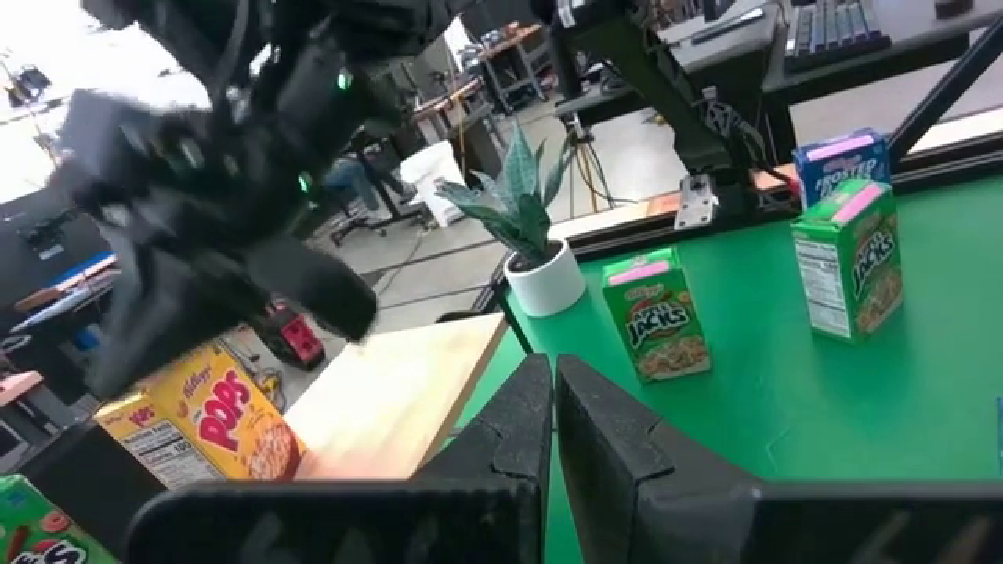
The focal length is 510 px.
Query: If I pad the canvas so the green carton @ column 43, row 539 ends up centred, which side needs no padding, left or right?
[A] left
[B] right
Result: [B]
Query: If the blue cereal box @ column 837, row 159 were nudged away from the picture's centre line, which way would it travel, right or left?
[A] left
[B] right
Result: [B]
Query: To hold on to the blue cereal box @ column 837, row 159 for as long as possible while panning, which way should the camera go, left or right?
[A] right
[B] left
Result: [A]
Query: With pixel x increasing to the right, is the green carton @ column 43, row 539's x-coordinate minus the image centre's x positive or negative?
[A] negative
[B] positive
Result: [A]
